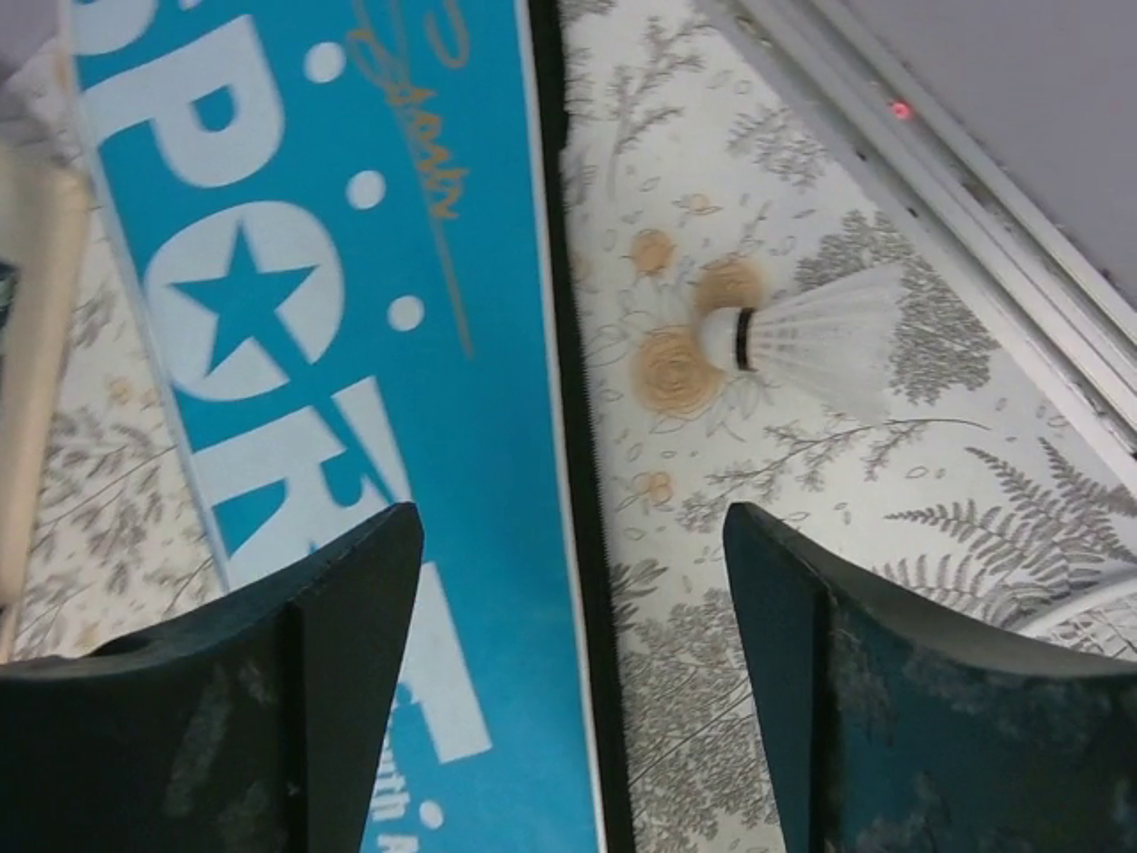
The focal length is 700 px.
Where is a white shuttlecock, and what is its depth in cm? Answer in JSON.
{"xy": [823, 338], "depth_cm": 29.4}
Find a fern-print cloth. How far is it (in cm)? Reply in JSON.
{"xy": [972, 498], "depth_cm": 28.6}
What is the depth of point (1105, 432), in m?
0.280
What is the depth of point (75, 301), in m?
0.366
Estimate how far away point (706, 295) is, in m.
0.308
